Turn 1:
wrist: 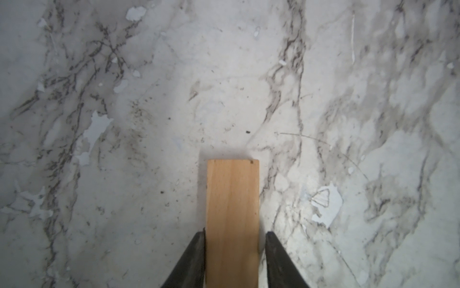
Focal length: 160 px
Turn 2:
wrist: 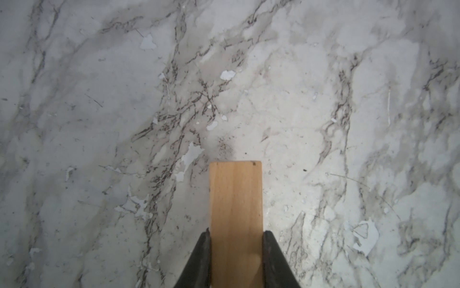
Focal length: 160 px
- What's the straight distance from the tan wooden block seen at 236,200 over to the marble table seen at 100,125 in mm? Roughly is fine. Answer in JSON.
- {"estimate_mm": 135}
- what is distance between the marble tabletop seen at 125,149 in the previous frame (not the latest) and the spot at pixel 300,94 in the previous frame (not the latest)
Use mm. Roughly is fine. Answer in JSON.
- {"estimate_mm": 119}
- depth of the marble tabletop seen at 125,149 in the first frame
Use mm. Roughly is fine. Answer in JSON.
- {"estimate_mm": 103}
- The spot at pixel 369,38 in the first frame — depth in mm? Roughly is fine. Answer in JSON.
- {"estimate_mm": 110}
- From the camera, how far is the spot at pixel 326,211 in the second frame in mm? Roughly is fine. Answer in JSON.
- {"estimate_mm": 132}
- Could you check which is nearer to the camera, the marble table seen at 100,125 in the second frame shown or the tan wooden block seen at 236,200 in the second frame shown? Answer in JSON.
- {"estimate": "tan wooden block"}
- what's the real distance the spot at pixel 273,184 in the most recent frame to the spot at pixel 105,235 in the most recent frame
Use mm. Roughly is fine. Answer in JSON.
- {"estimate_mm": 141}
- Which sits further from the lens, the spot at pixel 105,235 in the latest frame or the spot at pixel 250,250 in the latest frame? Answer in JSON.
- {"estimate": "spot at pixel 105,235 in the latest frame"}
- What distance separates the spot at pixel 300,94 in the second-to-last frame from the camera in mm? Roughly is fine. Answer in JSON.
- {"estimate_mm": 108}
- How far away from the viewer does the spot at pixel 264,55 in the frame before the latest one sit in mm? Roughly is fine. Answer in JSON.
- {"estimate_mm": 108}
